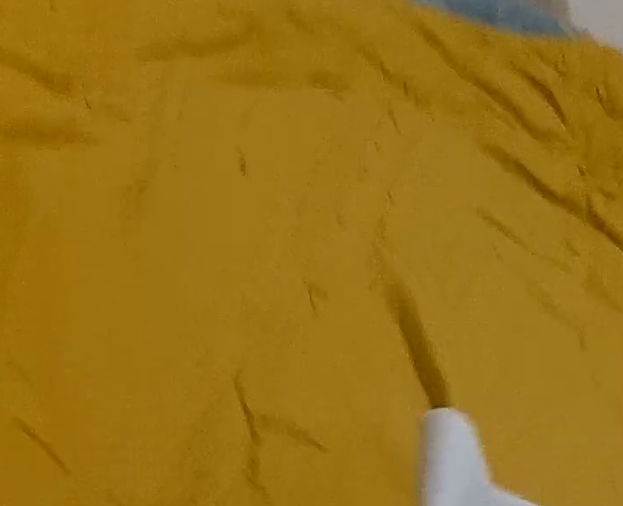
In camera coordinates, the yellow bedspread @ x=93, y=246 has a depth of 295 millimetres.
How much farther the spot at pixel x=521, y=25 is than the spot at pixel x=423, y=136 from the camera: 493 millimetres.
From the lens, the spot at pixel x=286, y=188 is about 448 millimetres away.
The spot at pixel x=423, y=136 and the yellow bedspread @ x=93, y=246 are 527 millimetres apart.
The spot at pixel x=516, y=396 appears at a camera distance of 346 millimetres.
